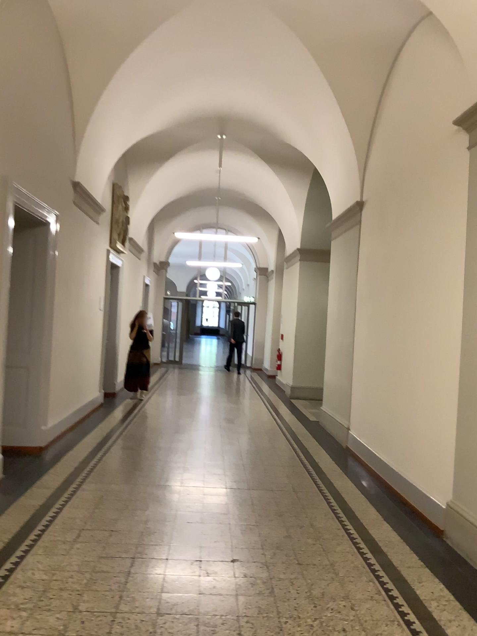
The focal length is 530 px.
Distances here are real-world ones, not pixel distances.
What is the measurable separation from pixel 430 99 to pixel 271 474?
3.61 metres

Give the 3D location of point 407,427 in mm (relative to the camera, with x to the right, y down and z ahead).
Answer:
(1471, 974, 4637)

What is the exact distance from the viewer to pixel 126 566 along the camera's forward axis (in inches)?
121

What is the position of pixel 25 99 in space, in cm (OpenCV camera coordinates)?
(-182, -183, 448)

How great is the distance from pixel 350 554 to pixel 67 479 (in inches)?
96.3

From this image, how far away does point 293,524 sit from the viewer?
3.84 m

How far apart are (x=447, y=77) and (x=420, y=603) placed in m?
3.73

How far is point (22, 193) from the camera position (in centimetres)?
453

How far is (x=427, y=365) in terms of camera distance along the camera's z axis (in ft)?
14.2

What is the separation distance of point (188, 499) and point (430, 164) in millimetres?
3383

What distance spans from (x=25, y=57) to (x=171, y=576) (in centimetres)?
422

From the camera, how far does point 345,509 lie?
4191 mm

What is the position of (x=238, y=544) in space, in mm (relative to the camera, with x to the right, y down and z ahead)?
(-7, 1487, 3453)

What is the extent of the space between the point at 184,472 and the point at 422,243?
2968 millimetres

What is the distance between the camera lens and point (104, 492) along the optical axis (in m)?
4.27

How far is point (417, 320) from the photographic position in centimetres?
462

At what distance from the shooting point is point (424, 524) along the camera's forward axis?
4.03 metres

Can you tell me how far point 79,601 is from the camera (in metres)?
2.66
